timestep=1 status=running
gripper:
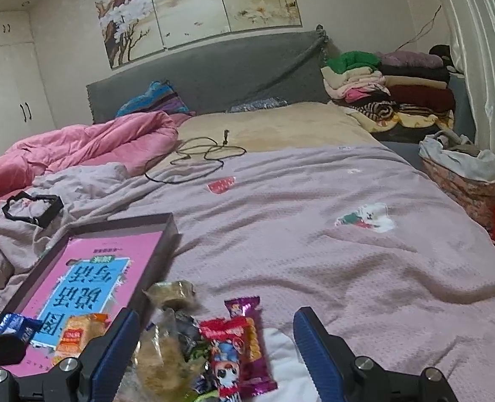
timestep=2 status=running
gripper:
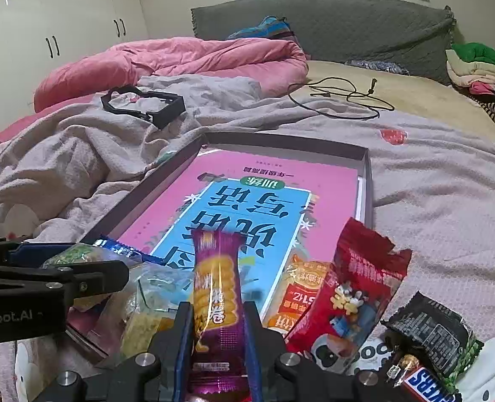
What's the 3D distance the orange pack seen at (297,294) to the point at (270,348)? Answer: 0.07 m
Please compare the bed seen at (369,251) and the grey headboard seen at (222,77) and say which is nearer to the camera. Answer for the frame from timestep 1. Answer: The bed
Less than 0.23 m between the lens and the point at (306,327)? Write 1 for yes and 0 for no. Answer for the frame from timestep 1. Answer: 1
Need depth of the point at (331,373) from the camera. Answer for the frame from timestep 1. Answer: 0.07 m
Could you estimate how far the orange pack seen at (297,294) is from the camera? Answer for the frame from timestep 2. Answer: 0.15 m
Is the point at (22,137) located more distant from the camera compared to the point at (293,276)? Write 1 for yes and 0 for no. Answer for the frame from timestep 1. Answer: 1
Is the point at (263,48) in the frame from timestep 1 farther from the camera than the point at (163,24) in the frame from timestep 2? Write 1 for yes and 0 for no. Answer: 0
